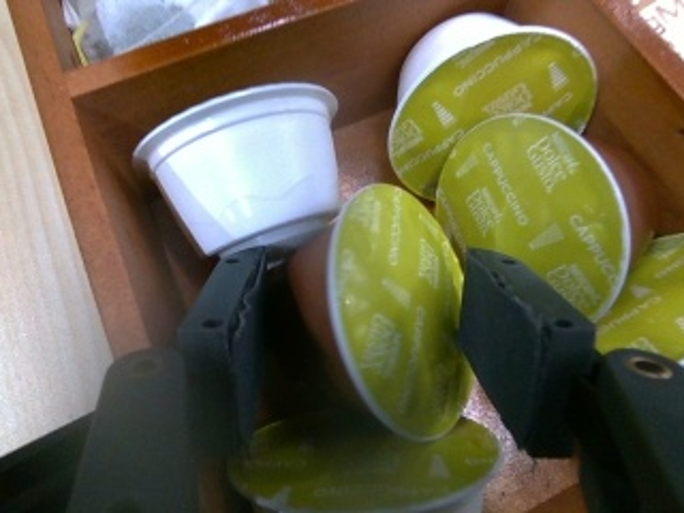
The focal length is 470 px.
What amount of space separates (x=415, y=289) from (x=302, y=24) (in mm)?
67

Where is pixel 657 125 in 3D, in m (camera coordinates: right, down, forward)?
(0.072, -0.030, 0.108)

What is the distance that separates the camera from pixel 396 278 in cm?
8.4

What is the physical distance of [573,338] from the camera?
65mm

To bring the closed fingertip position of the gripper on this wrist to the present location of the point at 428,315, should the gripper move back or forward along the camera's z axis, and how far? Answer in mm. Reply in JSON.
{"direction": "back", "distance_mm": 27}

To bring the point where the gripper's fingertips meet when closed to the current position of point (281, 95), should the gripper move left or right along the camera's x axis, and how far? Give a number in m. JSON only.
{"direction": "left", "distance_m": 0.018}

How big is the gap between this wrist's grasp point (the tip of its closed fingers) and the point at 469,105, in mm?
51

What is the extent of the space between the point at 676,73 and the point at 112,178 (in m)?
0.127

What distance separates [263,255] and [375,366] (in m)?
0.036

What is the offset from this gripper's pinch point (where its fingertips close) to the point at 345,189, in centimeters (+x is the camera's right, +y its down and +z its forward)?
(-0.4, -2.7, 3.1)

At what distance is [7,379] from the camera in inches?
4.82

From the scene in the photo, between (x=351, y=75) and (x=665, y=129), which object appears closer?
(x=665, y=129)

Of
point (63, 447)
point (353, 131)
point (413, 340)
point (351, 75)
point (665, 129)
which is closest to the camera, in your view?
point (63, 447)

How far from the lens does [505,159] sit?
0.108 metres

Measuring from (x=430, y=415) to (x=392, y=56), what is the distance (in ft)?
0.319

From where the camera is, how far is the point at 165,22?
4.65 inches

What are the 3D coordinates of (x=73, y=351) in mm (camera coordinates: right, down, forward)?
(-75, 26, 126)

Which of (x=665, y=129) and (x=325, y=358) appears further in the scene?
(x=665, y=129)

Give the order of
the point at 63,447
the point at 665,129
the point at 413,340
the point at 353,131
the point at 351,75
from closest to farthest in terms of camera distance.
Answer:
the point at 63,447
the point at 413,340
the point at 665,129
the point at 351,75
the point at 353,131

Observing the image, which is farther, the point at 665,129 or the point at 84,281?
the point at 84,281

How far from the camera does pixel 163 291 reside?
109 mm

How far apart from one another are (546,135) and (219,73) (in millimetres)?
74

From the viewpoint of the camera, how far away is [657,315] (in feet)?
0.307

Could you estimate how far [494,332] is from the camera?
0.256 feet

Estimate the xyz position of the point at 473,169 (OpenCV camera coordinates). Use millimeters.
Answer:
(33, -22, 117)

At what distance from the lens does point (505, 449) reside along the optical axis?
0.388ft

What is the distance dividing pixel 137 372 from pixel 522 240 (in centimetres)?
8.5
